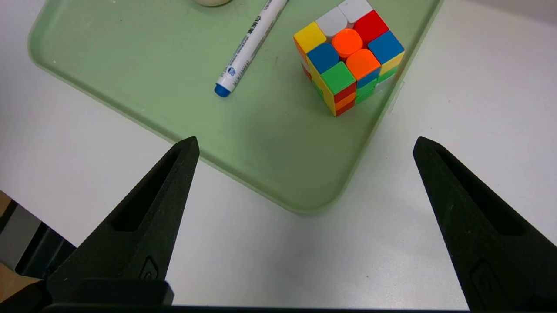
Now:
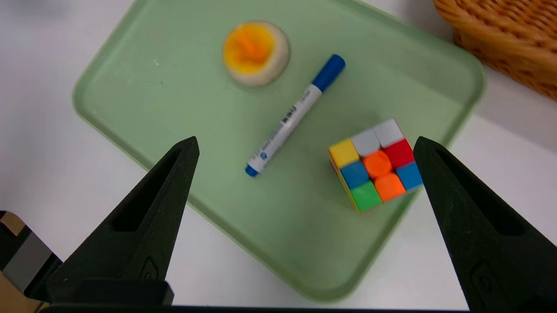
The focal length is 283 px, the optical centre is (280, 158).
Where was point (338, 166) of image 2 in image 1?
[305, 51]
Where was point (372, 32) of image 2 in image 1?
out of view
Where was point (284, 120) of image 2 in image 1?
[250, 31]
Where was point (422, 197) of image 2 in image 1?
[404, 90]
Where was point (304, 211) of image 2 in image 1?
[282, 124]
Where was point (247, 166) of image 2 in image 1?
[216, 85]
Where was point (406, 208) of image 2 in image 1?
[388, 103]
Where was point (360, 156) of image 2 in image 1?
[328, 38]
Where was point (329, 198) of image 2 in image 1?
[307, 107]
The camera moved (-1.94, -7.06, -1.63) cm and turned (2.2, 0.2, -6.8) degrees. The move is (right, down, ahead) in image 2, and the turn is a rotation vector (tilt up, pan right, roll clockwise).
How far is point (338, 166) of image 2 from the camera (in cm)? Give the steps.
Same point in image 1: (305, 51)
Lens distortion: small
Corrected for the turn = (305, 51) rotated by (-2.2, -0.2, 6.8) degrees = (315, 67)
Parallax in y = 67 - 166 = -99 px
Pixels from centre = 67 - 158 = -91 px
Depth = (focal length * move down - pixels from centre * move ahead) / parallax = (283 * (-7.06) - (-91) * (-1.63)) / (-99) = (-1997.98 - 148.33) / (-99) = -2146.31 / (-99) = 21.7 cm
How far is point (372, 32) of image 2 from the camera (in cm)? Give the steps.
Same point in image 1: out of view, so can't triangulate
Depth by eye: about 28.8 cm
